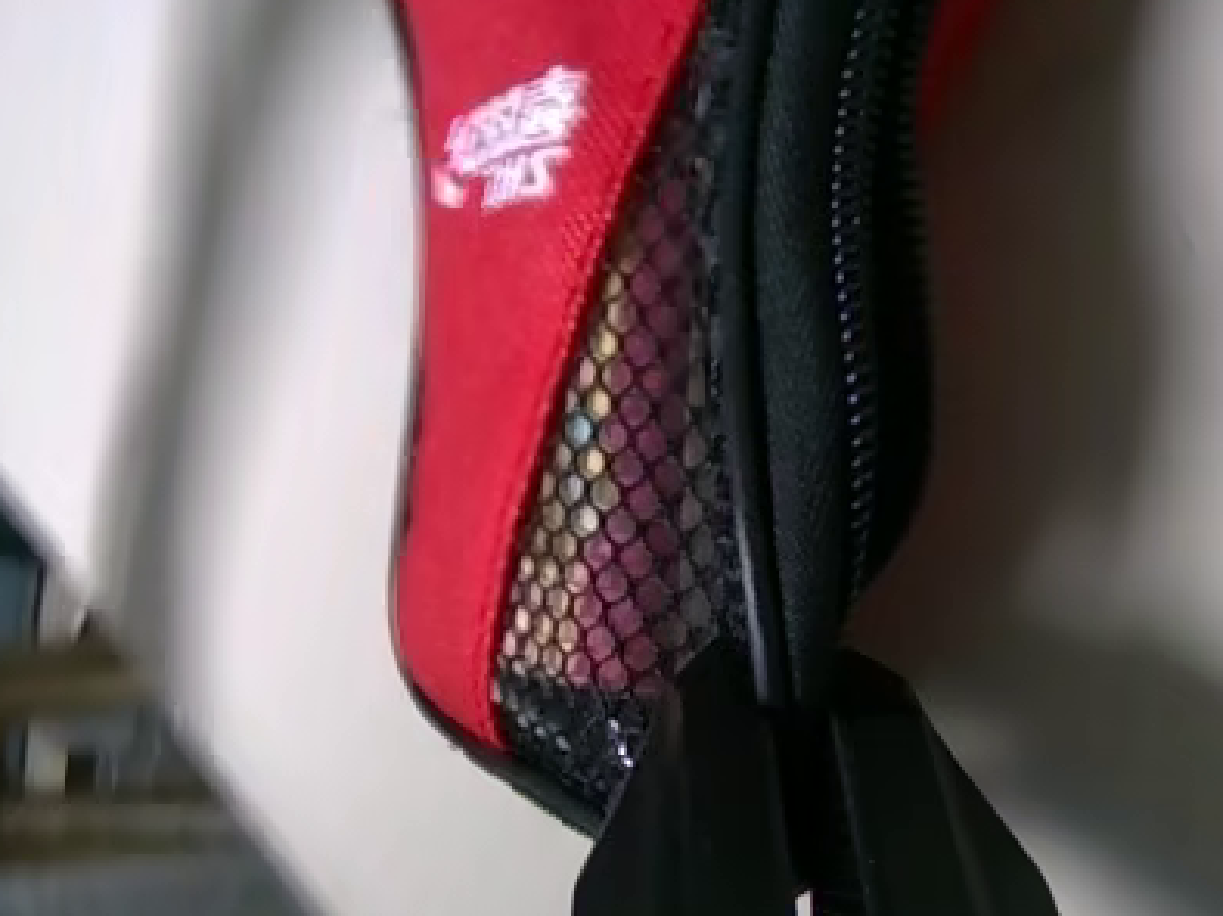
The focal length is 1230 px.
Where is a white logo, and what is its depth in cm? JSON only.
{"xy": [507, 141], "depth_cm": 15.0}
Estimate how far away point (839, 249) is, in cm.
12.4
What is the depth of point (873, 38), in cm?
12.3
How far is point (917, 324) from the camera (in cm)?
12.8
